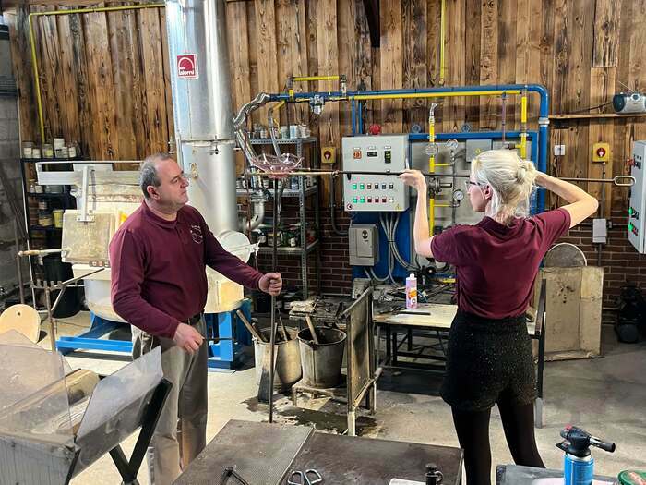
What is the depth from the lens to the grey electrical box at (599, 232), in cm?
490.2
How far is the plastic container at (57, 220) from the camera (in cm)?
591.0
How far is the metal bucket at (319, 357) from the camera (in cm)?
380.3
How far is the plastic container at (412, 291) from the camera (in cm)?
386.3
